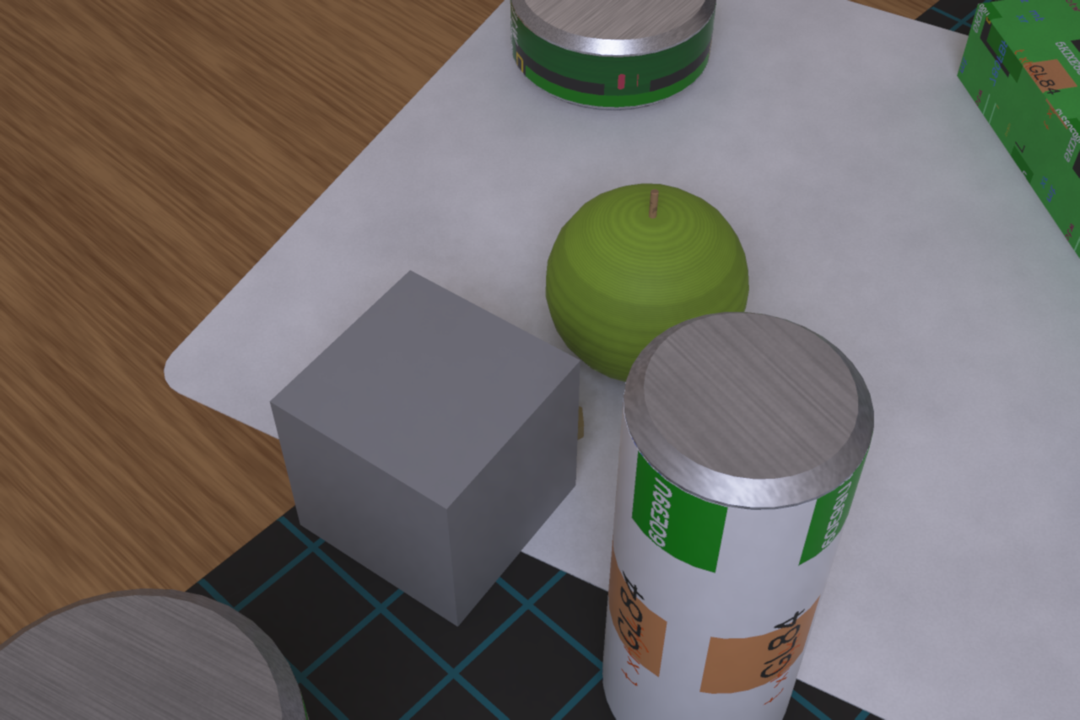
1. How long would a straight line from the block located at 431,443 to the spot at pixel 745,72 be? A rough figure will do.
The vector from the block located at 431,443 to the spot at pixel 745,72 has a length of 28 centimetres.
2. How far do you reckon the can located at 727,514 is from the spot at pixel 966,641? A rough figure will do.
The distance from the can located at 727,514 to the spot at pixel 966,641 is 16 centimetres.
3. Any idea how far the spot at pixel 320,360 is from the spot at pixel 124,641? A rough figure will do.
The spot at pixel 124,641 lies at a distance from the spot at pixel 320,360 of about 13 centimetres.
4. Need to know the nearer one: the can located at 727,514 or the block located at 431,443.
In this photo, of the can located at 727,514 and the block located at 431,443, the one closer to the camera is the can.
